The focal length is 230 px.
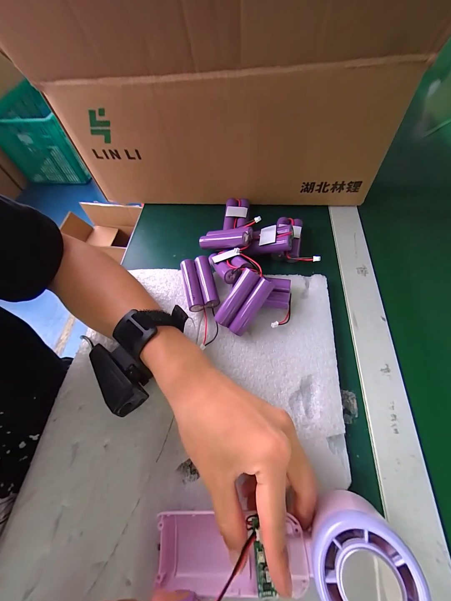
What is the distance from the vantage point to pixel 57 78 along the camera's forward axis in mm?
248

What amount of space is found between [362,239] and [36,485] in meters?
0.449

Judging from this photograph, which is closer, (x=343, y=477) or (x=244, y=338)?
(x=343, y=477)

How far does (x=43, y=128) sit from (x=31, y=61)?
61.18 inches

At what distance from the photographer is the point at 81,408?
0.232m

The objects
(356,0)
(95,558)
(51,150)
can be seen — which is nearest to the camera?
(95,558)

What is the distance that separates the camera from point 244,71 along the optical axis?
0.750 feet

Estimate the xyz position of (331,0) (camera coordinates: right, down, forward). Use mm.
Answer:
(82, -234, 182)

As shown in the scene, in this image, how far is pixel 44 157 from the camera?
57.42 inches

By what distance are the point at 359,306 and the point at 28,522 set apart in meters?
0.374

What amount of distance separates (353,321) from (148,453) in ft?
0.824

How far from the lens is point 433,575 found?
6.63 inches

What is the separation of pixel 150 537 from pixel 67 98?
44.0 cm

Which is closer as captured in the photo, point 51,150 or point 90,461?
point 90,461

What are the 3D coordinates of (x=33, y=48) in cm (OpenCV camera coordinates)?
(-18.3, -24.0, 22.3)

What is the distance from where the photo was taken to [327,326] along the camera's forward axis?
0.843 ft

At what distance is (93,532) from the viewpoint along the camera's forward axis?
0.607 feet

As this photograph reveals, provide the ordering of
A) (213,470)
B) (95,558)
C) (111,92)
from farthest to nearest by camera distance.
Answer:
1. (111,92)
2. (95,558)
3. (213,470)

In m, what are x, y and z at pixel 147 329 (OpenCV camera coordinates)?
(-0.067, 0.025, 0.200)

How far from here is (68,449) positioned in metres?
0.215

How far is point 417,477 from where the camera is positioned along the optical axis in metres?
0.195

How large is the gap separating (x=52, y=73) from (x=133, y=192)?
14.7 cm
